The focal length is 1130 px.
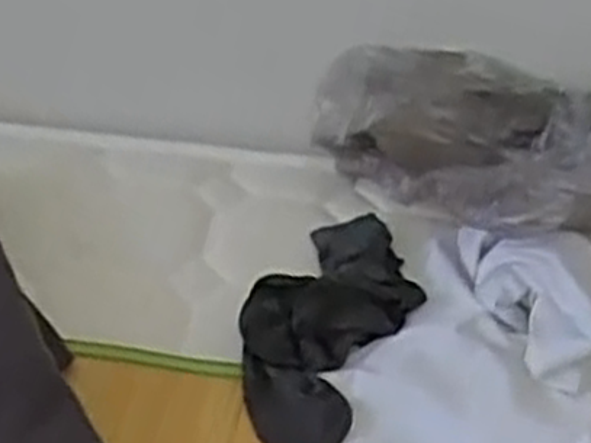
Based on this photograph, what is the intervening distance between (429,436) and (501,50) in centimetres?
38.7

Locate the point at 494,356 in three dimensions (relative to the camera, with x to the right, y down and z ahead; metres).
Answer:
(0.157, 0.106, 0.884)

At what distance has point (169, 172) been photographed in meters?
1.088

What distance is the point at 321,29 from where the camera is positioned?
1.130 meters

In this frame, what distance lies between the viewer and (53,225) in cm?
103.3

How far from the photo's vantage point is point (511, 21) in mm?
968

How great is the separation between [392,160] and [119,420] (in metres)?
0.394

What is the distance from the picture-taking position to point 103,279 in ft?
3.303

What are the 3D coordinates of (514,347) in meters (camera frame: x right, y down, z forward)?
(0.177, 0.101, 0.901)

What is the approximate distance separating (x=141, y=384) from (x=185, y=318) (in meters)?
0.120

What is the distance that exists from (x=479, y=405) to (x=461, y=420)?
1.9 cm

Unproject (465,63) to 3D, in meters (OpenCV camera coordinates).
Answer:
(0.161, -0.149, 1.087)

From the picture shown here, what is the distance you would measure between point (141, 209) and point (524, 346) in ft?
1.258

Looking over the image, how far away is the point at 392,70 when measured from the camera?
102.9 centimetres

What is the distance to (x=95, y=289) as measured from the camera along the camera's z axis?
99.7 cm

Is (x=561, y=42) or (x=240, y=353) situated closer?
(x=240, y=353)

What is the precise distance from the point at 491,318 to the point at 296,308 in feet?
0.521

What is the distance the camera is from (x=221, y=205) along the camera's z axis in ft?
3.493

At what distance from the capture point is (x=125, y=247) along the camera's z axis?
1033mm

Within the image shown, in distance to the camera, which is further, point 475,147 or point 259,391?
point 475,147

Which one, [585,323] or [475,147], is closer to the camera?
[585,323]
